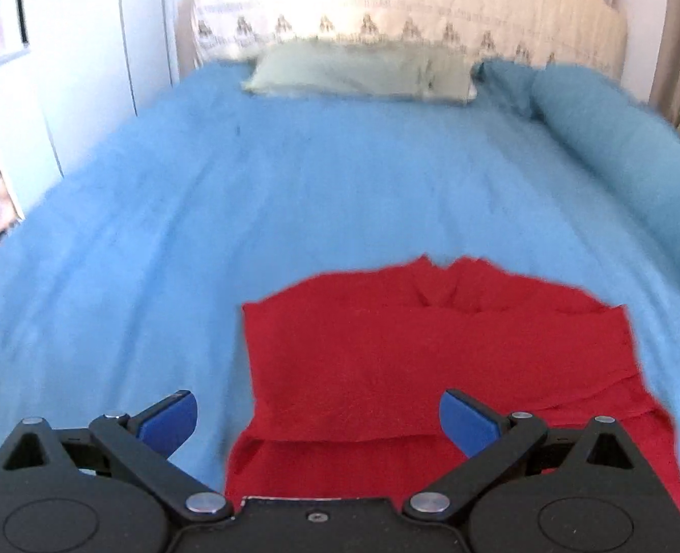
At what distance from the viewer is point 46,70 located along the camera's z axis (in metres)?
0.591

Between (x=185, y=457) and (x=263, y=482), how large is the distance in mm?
66

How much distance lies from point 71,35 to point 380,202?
92.4 cm

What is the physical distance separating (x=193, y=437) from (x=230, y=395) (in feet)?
0.161

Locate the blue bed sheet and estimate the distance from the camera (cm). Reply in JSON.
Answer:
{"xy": [169, 238], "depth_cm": 44.9}

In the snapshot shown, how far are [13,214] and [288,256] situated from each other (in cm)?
70.0

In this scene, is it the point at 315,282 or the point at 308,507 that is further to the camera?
the point at 315,282

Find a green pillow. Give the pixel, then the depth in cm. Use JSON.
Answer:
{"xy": [364, 73], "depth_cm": 96.0}

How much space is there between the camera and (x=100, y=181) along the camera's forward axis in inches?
21.65

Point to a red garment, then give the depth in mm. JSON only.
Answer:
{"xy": [430, 355], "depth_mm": 334}

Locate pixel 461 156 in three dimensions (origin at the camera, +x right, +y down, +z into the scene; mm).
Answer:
(242, -242, 702)

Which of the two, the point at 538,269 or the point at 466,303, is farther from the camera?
the point at 538,269

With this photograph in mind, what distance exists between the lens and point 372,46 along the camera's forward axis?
1.077m

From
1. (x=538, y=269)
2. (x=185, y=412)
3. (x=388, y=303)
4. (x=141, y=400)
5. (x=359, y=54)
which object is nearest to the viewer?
(x=185, y=412)

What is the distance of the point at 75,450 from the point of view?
73mm

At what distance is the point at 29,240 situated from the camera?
417mm

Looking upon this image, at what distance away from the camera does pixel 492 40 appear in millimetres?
1146

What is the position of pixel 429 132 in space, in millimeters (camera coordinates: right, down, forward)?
(201, -321, 786)

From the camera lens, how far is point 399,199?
550mm

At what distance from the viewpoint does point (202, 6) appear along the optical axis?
3.542 ft
